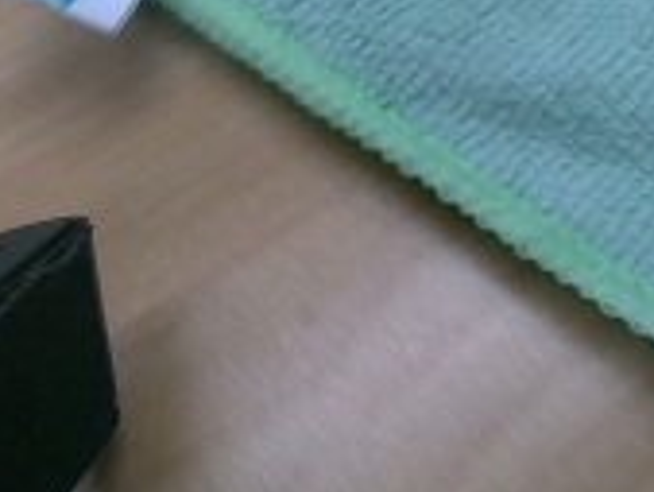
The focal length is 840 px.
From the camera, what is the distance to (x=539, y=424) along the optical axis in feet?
0.31

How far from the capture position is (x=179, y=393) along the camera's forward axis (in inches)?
4.03

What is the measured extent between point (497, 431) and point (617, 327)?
0.060 feet

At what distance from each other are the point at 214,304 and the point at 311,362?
1.4cm

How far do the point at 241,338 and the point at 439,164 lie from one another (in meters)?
0.03

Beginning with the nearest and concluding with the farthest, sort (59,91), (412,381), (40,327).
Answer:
(40,327)
(412,381)
(59,91)

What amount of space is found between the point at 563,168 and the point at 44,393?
5.8 centimetres

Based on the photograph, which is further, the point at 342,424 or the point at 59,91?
the point at 59,91

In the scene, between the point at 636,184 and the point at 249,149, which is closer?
the point at 636,184

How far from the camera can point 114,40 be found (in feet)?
0.41

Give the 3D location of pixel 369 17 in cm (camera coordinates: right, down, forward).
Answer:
(0.5, -2.8, 10.3)

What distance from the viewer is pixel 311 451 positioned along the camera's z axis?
3.83 inches

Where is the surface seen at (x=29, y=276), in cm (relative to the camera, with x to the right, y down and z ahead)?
(-2.5, 0.3, 7.8)

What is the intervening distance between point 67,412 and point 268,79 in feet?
0.16

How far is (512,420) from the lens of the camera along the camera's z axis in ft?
0.31

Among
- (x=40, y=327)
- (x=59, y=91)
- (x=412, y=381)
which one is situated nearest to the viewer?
(x=40, y=327)

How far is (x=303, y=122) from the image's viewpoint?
110 millimetres

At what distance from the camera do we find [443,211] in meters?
0.10

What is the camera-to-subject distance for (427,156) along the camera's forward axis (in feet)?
0.32

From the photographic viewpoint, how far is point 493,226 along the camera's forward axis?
0.10 metres

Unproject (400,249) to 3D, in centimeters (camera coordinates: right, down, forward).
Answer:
(0.9, 0.1, 10.5)

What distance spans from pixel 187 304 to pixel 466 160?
38 mm

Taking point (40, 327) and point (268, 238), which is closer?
point (40, 327)
